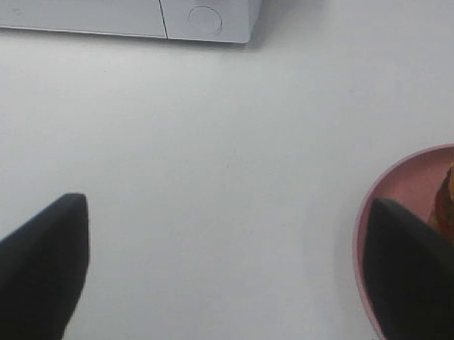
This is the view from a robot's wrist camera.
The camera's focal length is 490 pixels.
- Compared with the round button at x=204, y=18, which side is the round pink plate at x=412, y=182 on in the image, left or right? Return JSON.
- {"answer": "right"}
- Is the gripper opening of 0.058m too narrow to fit around the round button at x=204, y=18? Return JSON.
- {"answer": false}
- The round pink plate at x=412, y=182 is the goal: which vertical direction on screen gets the round button at x=204, y=18 there? Return JSON.
- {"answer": "down"}
